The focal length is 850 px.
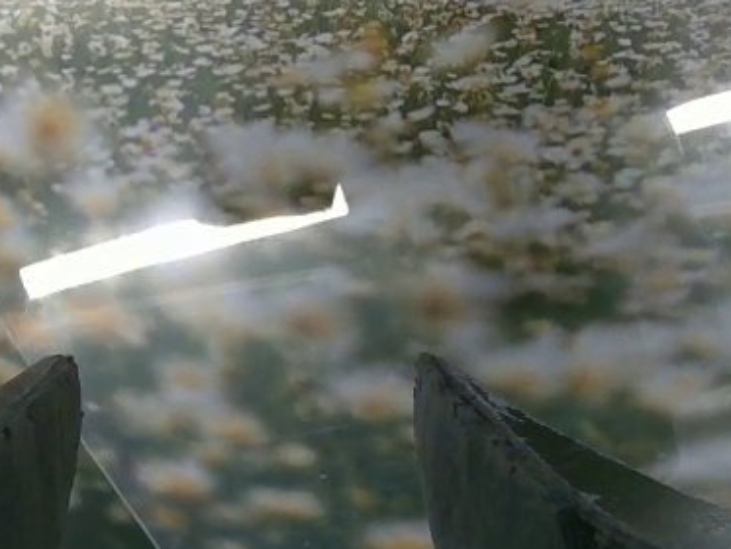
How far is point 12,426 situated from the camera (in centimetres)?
10.0

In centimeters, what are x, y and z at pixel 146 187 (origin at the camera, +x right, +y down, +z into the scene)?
(-4.6, -1.8, 17.1)

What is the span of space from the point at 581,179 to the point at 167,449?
11.8cm

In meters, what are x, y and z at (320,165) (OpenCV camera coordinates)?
(-0.009, -0.021, 0.161)

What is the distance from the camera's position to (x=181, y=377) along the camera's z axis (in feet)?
0.64

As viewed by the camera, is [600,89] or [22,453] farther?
[600,89]

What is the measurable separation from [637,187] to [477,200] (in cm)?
2.7

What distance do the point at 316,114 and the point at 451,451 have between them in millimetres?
68

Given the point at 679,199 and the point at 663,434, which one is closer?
the point at 679,199

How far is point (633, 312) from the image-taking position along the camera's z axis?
0.542 ft

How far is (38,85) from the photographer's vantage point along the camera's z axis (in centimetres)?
16.3

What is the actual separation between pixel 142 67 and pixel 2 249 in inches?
2.43

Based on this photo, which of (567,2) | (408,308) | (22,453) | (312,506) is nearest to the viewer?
(22,453)

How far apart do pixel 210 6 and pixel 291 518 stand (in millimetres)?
124

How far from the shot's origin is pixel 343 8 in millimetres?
145

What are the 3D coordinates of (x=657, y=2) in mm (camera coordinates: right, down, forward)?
(45, -42, 137)

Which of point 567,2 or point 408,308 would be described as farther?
point 408,308

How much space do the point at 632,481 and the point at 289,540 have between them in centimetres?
13.5

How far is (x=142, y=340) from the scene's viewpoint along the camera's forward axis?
19.3 cm

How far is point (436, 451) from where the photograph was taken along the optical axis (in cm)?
12.8

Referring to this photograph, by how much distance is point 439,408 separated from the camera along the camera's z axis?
12.5 cm

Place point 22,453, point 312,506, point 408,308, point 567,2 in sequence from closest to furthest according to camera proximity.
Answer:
point 22,453 < point 567,2 < point 408,308 < point 312,506

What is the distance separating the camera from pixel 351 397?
0.19 m
